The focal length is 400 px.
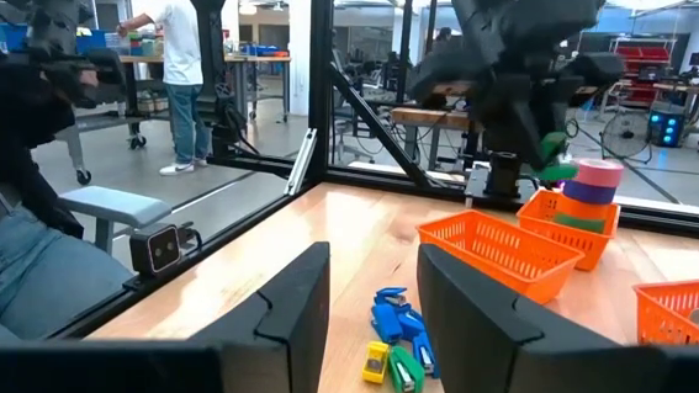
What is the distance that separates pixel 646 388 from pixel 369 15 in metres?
4.041

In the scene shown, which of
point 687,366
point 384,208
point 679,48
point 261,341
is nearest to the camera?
point 687,366

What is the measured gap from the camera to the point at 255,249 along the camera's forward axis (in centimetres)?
53.2

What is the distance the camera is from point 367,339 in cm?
37.0

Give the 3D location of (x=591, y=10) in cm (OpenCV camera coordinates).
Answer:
(18.6, -14.4, 30.8)

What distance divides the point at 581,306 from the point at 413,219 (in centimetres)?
27.3

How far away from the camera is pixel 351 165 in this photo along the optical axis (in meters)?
0.849

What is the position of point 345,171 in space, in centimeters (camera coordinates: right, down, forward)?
(-0.9, -5.1, 83.6)

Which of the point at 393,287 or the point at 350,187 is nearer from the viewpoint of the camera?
the point at 393,287

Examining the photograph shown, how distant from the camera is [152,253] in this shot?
43.7 cm

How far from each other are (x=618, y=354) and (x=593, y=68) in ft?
1.275

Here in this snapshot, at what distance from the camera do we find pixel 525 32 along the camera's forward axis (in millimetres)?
334

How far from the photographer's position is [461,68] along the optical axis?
335 millimetres

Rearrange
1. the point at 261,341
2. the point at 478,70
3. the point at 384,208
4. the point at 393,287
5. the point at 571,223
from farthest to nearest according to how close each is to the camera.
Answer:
the point at 384,208 > the point at 571,223 > the point at 393,287 > the point at 478,70 > the point at 261,341

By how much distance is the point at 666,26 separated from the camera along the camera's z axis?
3762mm

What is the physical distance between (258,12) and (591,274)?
4438 mm

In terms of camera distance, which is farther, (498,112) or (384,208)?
(384,208)

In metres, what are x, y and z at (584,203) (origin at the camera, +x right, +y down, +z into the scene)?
(0.298, 0.009, 0.508)

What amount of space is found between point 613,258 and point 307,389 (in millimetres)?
604

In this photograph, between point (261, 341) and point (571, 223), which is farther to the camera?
point (571, 223)

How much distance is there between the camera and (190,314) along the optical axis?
394 mm

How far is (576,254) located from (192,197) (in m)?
2.414

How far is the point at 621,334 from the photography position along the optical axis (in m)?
0.393
